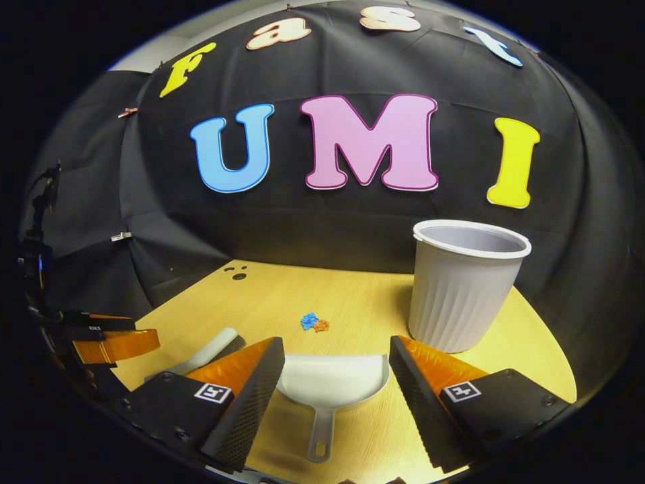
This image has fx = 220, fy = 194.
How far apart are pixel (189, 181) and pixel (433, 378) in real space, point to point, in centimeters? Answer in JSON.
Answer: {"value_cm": 97.2}
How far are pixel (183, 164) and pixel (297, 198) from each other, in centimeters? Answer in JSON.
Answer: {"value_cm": 55.9}
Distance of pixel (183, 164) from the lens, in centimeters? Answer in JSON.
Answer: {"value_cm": 71.3}
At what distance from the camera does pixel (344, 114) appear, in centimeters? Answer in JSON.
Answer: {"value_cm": 52.3}
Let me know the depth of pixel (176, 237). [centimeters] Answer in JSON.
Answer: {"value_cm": 76.6}
